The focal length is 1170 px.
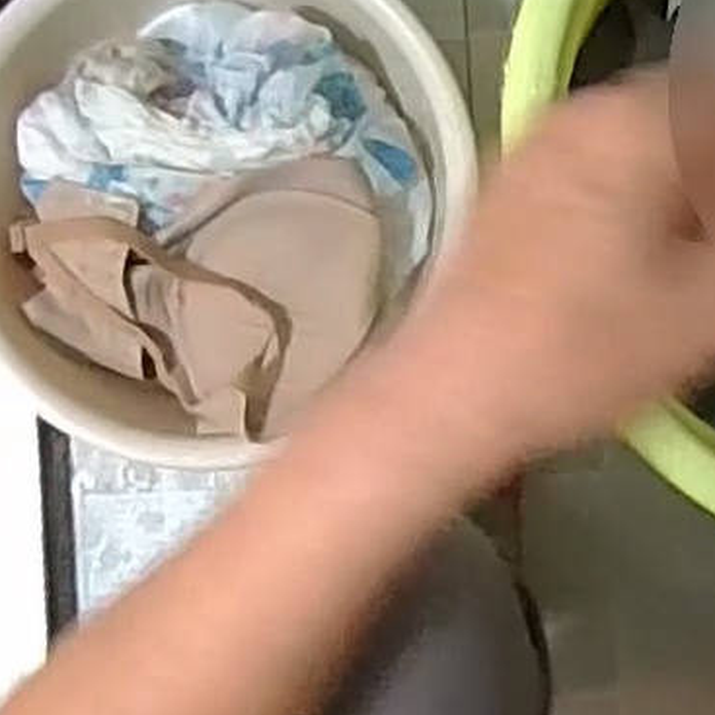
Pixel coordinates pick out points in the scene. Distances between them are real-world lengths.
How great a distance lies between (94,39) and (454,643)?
0.544 m

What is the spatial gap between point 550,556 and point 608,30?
365 mm

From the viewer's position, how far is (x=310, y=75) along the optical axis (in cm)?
68.3

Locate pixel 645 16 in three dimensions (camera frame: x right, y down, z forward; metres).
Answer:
(0.140, -0.165, 0.557)

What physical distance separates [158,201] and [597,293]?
465 millimetres

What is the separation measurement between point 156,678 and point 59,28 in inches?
23.22

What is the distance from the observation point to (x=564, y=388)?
0.262 metres

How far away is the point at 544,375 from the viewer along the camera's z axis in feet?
0.862

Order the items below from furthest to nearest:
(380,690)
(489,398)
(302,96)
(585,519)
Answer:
(585,519)
(302,96)
(380,690)
(489,398)

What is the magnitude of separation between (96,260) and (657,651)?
447 millimetres

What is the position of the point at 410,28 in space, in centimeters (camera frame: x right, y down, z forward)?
(3.1, -19.3, 67.4)

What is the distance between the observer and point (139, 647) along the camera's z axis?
0.956 ft

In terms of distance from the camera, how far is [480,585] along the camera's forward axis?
0.370 m

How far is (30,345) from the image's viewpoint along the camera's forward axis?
744 millimetres

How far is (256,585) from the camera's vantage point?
0.278 meters

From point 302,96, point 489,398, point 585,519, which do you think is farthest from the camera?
point 585,519

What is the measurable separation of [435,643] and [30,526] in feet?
1.611

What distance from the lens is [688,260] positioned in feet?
0.879

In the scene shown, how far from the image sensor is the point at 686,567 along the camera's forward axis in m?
0.785

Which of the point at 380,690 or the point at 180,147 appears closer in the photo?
the point at 380,690

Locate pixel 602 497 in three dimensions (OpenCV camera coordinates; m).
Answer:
(0.163, 0.093, 0.780)

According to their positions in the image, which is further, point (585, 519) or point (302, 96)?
point (585, 519)

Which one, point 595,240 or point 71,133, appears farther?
point 71,133
